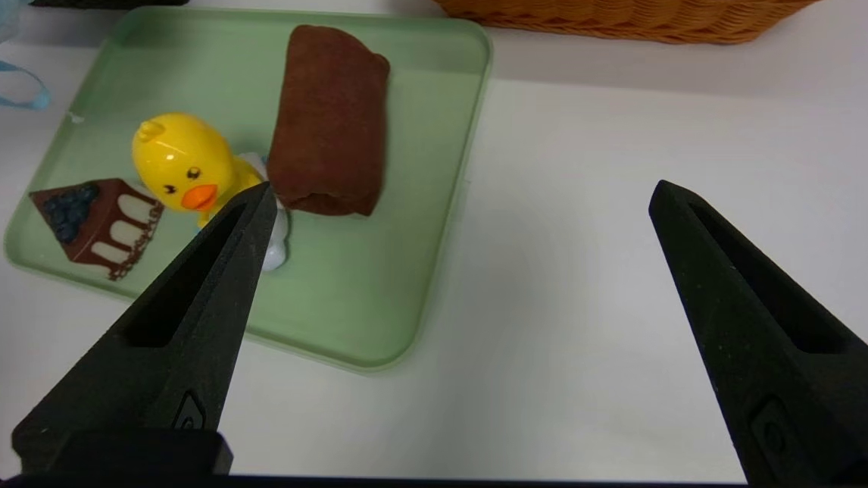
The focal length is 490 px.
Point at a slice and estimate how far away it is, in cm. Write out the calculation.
Pixel: (100, 214)
Edges: (37, 190), (145, 244)
Size in pixels = sqrt((145 - 37)**2 + (244 - 190)**2) = 121 px
True size ~ 9.2 cm
Depth = focal length * true size / size in pixels = 490 * 9.2 / 121 = 37.3 cm
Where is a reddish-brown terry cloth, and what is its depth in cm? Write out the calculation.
Pixel: (326, 163)
Edges: (318, 212), (349, 35)
Size in pixels = sqrt((349 - 318)**2 + (212 - 35)**2) = 180 px
True size ~ 12.3 cm
Depth = focal length * true size / size in pixels = 490 * 12.3 / 180 = 33.5 cm
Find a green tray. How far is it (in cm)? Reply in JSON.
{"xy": [191, 61], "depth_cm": 45.1}
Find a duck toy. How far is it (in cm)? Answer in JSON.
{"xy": [194, 174], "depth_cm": 27.3}
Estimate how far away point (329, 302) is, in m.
0.335
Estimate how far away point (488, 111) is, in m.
0.361
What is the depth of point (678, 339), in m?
0.279
